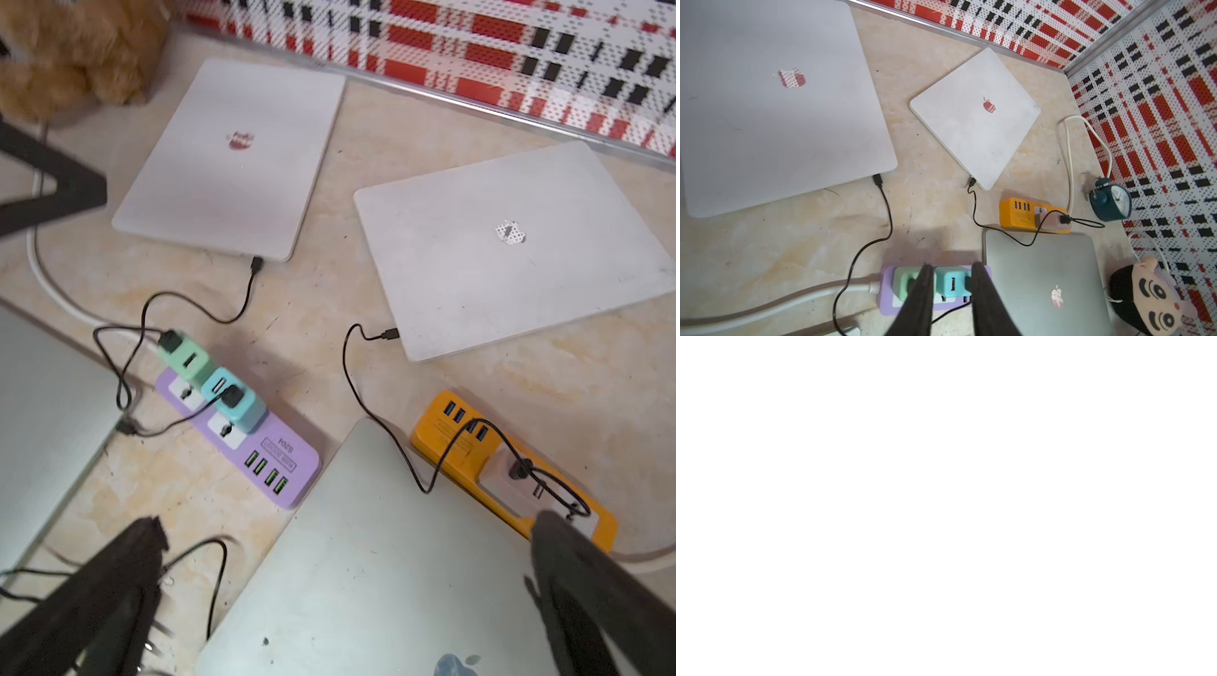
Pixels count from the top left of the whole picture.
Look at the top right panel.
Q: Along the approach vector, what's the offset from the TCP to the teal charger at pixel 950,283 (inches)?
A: 2.8 in
